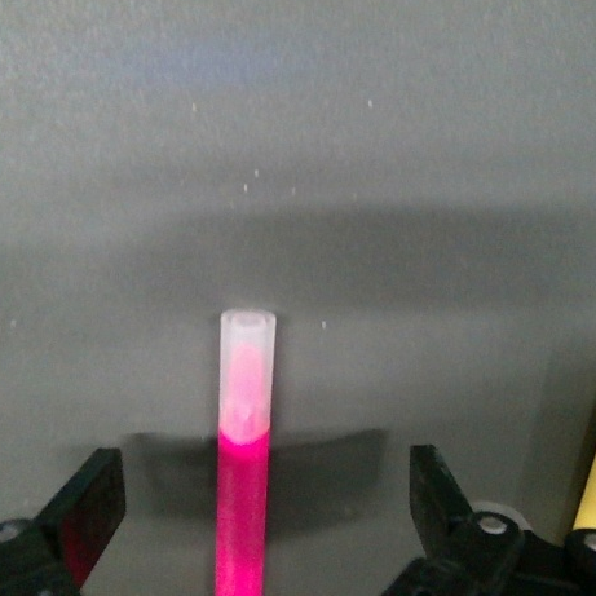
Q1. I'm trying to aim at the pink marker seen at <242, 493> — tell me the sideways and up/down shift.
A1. 8mm to the left, then 1mm down

